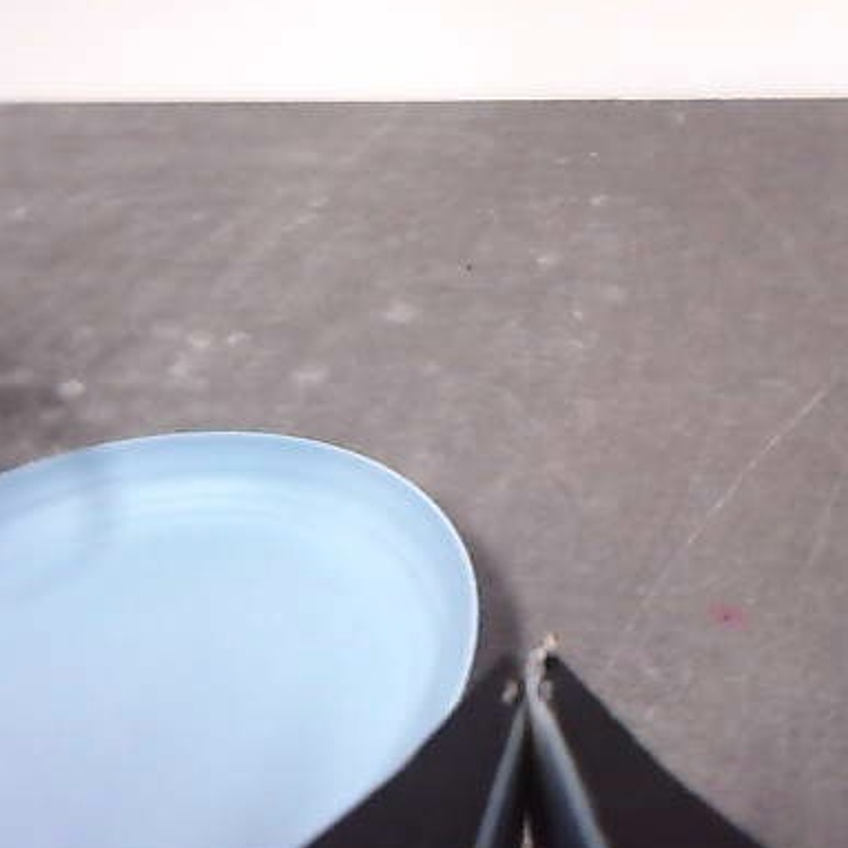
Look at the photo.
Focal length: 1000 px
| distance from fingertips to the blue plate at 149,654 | 201 millimetres |
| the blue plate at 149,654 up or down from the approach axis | down |
